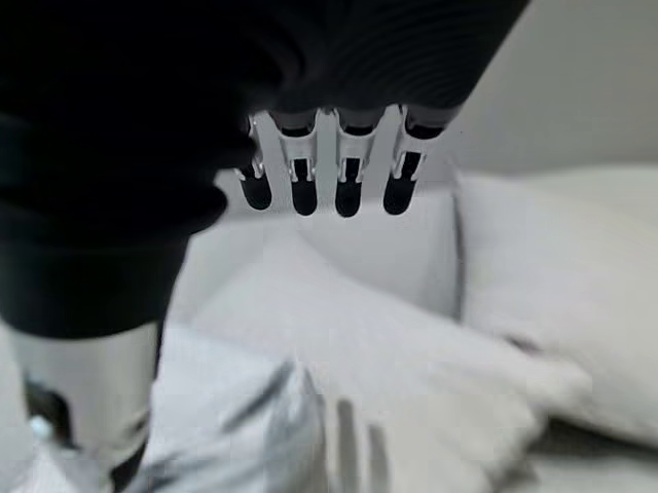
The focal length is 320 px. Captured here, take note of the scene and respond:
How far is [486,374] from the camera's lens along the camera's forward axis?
0.888 ft

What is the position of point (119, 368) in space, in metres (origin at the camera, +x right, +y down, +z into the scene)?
(-0.038, 0.021, 0.065)

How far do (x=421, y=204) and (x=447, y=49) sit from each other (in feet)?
1.706

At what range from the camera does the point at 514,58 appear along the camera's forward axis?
458mm

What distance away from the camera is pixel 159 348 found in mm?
76

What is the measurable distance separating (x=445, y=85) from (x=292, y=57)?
3.9 cm

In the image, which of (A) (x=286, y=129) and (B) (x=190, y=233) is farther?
(A) (x=286, y=129)

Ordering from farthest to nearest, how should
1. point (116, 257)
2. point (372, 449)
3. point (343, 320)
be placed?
point (343, 320), point (372, 449), point (116, 257)

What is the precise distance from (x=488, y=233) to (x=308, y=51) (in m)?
0.432

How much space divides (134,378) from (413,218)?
1.725ft

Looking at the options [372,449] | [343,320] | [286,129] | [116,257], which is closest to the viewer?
[116,257]

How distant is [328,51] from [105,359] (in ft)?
0.244

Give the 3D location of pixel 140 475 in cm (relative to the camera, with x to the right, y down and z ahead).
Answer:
(-11.1, 13.7, 20.9)

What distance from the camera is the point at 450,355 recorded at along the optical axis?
0.288 metres

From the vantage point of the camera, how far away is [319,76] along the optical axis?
71 mm

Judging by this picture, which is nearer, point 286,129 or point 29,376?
point 29,376

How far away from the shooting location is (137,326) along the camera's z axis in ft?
0.212

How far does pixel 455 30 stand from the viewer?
0.063 m

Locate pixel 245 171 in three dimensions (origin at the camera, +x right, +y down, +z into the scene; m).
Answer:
(-0.035, -0.047, 0.165)

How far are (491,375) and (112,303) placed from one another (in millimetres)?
293

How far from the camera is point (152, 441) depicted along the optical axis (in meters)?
0.223

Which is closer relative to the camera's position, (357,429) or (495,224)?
(357,429)

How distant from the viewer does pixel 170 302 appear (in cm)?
7.4
